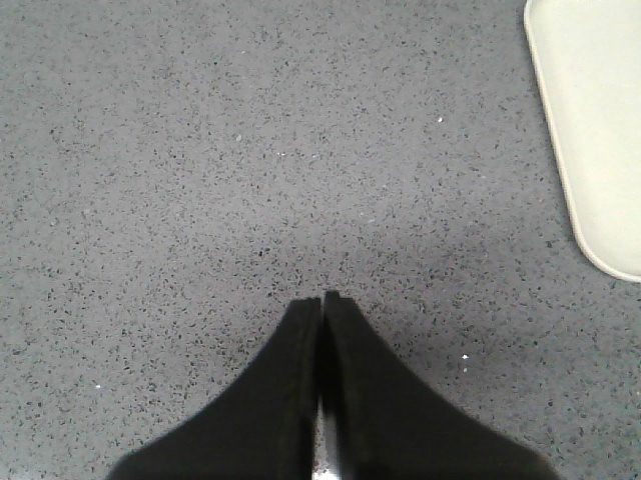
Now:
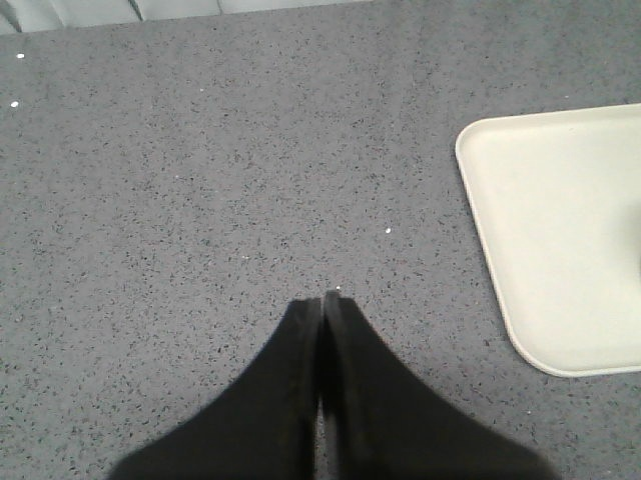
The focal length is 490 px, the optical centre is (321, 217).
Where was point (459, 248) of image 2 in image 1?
[522, 138]
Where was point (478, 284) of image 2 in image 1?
[543, 179]
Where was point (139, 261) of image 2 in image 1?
[168, 159]
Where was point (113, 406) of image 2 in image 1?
[159, 309]
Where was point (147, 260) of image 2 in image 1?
[177, 158]
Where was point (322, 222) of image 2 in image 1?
[364, 111]
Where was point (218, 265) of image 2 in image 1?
[252, 163]
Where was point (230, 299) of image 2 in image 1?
[268, 200]
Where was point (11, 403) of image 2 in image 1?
[59, 307]
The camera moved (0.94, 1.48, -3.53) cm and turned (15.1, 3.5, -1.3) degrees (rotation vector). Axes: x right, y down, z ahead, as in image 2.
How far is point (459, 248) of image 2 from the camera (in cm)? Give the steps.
In image 1: (522, 138)
Lens distortion: small
With the camera's turn undone = (522, 138) rotated by (-15.1, -3.5, 1.3) degrees = (487, 272)
Parallax in x = 487 - 459 = 28 px
Pixels from centre = 487 - 321 = 166 px
Depth = (focal length * move right - pixels from centre * move ahead) / parallax = (490 * 0.94 - 166 * (-3.53)) / 28 = (460.6 - (-585.98)) / 28 = 1046.58 / 28 = 37.4 cm
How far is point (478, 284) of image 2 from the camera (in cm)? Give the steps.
In image 1: (543, 179)
Lens distortion: small
With the camera's turn undone = (543, 179) rotated by (-15.1, -3.5, 1.3) degrees = (510, 313)
Parallax in x = 510 - 478 = 32 px
Pixels from centre = 510 - 321 = 189 px
Depth = (focal length * move right - pixels from centre * move ahead) / parallax = (490 * 0.94 - 189 * (-3.53)) / 32 = (460.6 - (-667.17)) / 32 = 1127.77 / 32 = 35.2 cm
